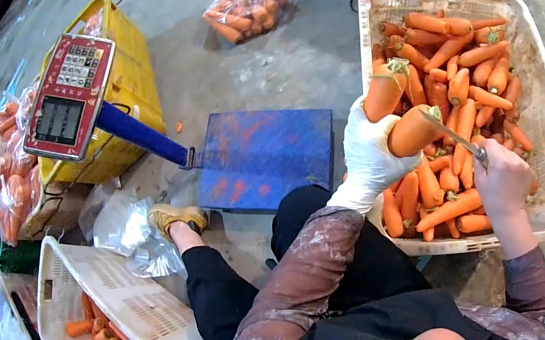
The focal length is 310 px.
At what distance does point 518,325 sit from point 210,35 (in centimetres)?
127.9

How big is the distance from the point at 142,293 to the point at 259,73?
812mm

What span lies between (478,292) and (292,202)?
651mm

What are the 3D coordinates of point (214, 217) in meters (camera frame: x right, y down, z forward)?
(-0.191, 0.150, 0.970)

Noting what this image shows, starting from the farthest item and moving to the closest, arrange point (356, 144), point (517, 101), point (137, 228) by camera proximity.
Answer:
1. point (137, 228)
2. point (517, 101)
3. point (356, 144)

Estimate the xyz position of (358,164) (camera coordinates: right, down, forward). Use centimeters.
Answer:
(12.3, -0.8, 42.4)

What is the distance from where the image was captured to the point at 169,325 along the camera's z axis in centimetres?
74.2

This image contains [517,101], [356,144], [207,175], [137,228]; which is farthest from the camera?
[137,228]

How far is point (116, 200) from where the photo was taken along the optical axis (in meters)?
1.01

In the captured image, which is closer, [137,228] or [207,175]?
[207,175]

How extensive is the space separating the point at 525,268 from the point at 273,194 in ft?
2.14

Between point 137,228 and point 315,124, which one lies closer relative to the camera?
point 315,124

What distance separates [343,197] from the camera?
42.0 cm

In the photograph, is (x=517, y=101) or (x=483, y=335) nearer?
(x=483, y=335)

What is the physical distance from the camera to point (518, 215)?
12.12 inches

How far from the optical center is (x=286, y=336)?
312 mm

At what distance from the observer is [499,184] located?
31.8 centimetres

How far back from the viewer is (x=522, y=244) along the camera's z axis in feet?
0.99

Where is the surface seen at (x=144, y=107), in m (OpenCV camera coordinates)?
(-0.446, -0.208, 0.959)

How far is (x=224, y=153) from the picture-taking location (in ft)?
2.98

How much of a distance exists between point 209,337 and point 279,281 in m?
0.38

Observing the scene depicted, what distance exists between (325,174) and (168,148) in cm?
45.0

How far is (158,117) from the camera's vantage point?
103.6 centimetres
